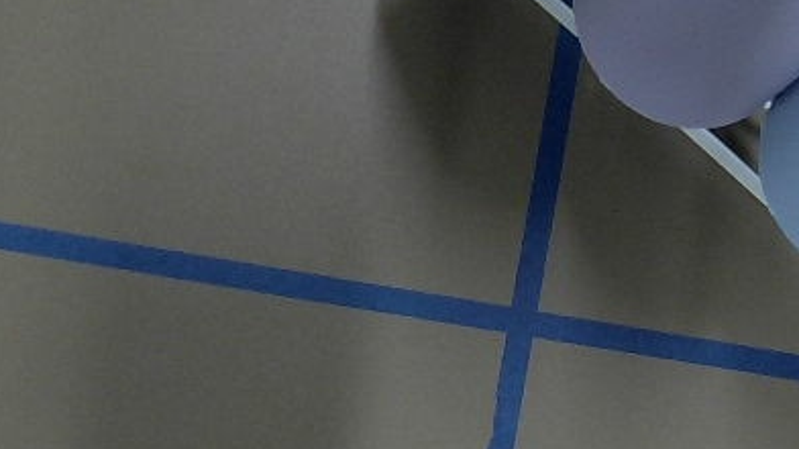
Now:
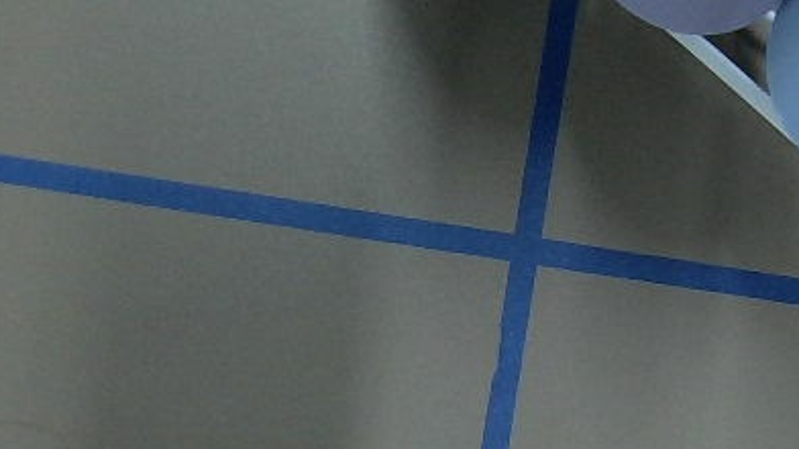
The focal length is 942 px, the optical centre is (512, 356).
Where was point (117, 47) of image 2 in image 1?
[124, 119]
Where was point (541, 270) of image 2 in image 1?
[536, 342]
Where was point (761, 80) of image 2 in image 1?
[752, 162]
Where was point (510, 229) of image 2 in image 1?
[507, 302]
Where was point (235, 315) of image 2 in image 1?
[235, 383]
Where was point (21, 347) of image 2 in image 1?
[23, 413]
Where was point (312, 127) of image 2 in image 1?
[315, 200]
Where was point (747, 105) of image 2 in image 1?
[737, 186]
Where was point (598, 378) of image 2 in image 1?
out of view
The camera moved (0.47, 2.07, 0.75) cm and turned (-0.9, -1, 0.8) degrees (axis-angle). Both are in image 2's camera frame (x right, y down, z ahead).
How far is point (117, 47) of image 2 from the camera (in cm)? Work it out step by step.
Same point in image 1: (124, 119)
Lens distortion: small
With the camera's turn undone = (124, 119) rotated by (0.9, 1, -0.8) degrees = (138, 110)
Disparity in y = 110 - 47 = 63 px
Pixels from centre = 110 - 356 = -246 px
Depth = (focal length * move down - pixels from centre * move ahead) / disparity = (942 * 2.07 - (-246) * 0.75) / 63 = (1949.94 - (-184.5)) / 63 = 2134.44 / 63 = 33.9 cm
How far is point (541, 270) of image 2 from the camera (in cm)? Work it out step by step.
Same point in image 1: (536, 342)
Lens distortion: small
With the camera's turn undone = (536, 342) rotated by (0.9, 1, -0.8) degrees = (552, 327)
Disparity in y = 327 - 270 = 57 px
Pixels from centre = 327 - 356 = -29 px
Depth = (focal length * move down - pixels from centre * move ahead) / disparity = (942 * 2.07 - (-29) * 0.75) / 57 = (1949.94 - (-21.75)) / 57 = 1971.69 / 57 = 34.6 cm
